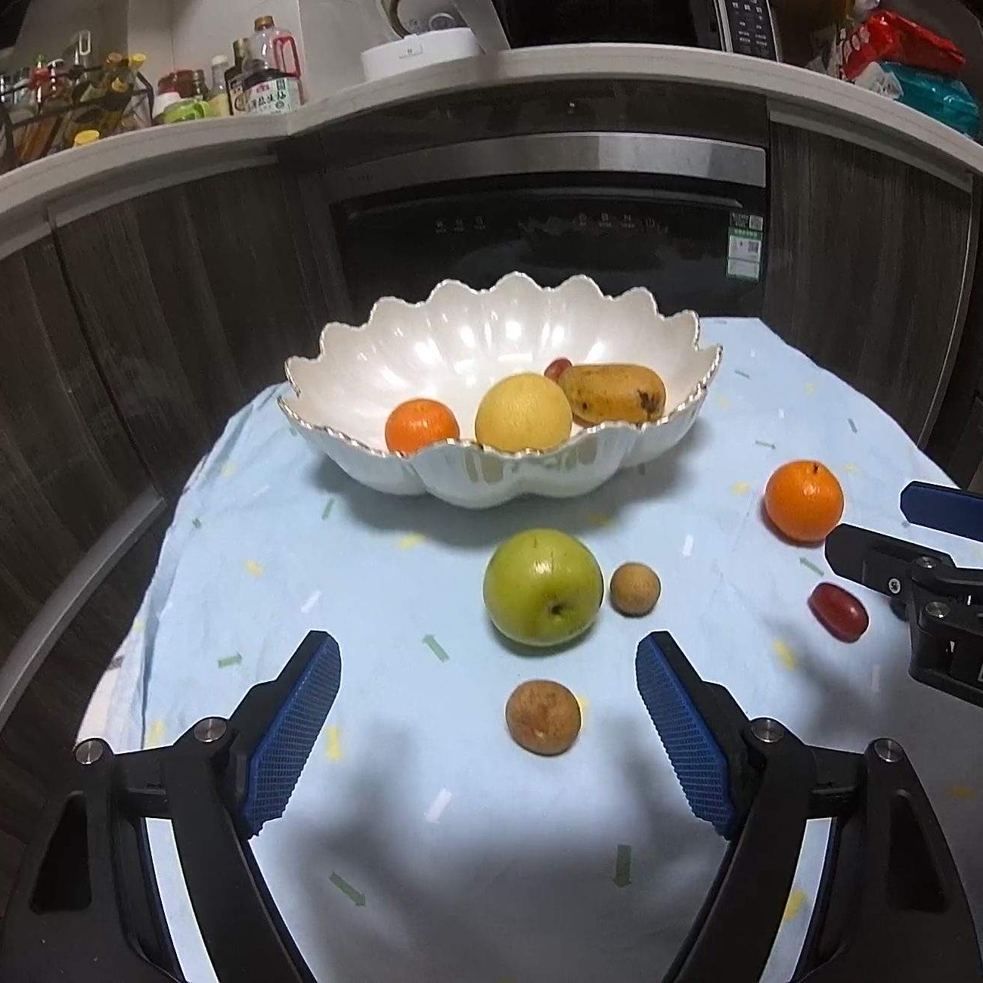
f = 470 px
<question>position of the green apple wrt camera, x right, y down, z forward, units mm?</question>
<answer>[19, 23, 168]</answer>
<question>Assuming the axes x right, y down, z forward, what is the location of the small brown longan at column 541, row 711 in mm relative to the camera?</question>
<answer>[18, 66, 146]</answer>
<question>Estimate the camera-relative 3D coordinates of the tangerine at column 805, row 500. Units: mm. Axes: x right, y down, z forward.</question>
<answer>[161, -8, 196]</answer>
